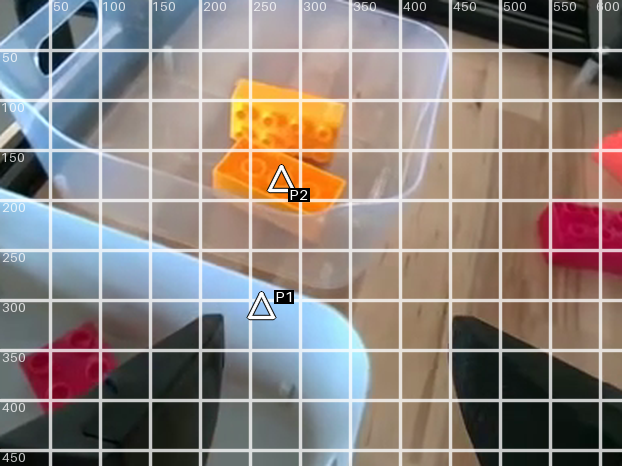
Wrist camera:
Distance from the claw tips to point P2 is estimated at 176 mm.
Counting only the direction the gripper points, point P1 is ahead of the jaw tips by 65 mm.
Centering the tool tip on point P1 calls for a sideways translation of 23 mm left.
